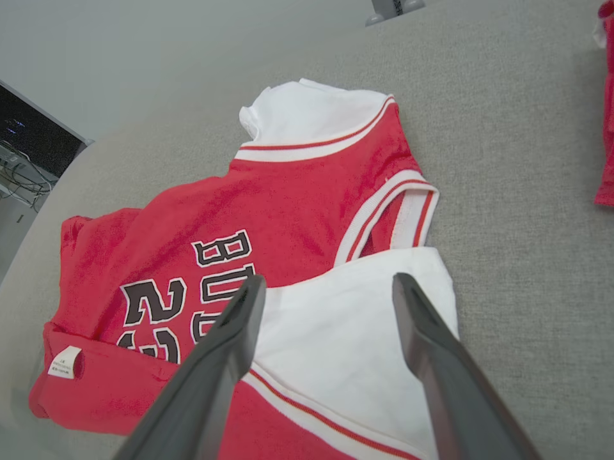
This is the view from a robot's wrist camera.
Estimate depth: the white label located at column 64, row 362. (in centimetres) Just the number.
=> 29.0
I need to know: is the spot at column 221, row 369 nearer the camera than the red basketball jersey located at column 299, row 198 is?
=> Yes.
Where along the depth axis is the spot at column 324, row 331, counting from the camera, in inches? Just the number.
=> 7.2
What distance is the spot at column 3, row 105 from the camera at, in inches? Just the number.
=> 52.0
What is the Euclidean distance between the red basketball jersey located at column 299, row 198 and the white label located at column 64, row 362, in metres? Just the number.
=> 0.269
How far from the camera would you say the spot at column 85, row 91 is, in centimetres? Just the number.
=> 87.3
